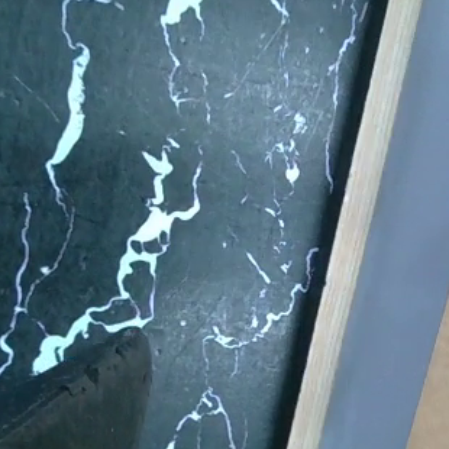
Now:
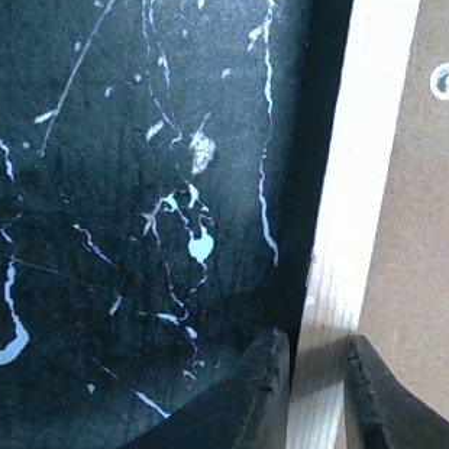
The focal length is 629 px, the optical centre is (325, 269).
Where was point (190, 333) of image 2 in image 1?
[280, 223]
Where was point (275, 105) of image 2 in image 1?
[338, 104]
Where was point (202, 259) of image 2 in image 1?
[292, 181]
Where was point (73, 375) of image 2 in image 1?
[217, 234]
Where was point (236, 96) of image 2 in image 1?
[319, 97]
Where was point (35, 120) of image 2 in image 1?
[224, 96]
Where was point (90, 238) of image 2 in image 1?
[238, 159]
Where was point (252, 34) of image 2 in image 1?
[330, 68]
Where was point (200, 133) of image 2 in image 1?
[299, 113]
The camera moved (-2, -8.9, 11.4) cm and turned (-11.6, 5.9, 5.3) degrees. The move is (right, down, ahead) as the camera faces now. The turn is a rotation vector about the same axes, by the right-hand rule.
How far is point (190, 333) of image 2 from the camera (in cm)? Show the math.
Match in image 1: (280, 223)
Lens distortion: small
Corrected for the turn = (280, 223) rotated by (11.6, -5.9, -5.3) degrees = (201, 98)
Parallax in y = 98 - 333 = -235 px
Pixels from centre = 98 - 269 = -171 px
Depth = (focal length × move down - pixels from centre × move ahead) / parallax = (629 × (-8.9) - (-171) × 11.4) / (-235) = (-5598.1 - (-1949.4)) / (-235) = -3648.7 / (-235) = 15.5 cm
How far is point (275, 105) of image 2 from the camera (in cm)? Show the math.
Match in image 1: (338, 104)
Lens distortion: small
Corrected for the turn = (338, 104) rotated by (11.6, -5.9, -5.3) degrees = (249, -40)
Parallax in y = -40 - 105 = -145 px
Pixels from centre = -40 - 269 = -309 px
Depth = (focal length × move down - pixels from centre × move ahead) / parallax = (629 × (-8.9) - (-309) × 11.4) / (-145) = (-5598.1 - (-3522.6)) / (-145) = -2075.5 / (-145) = 14.3 cm
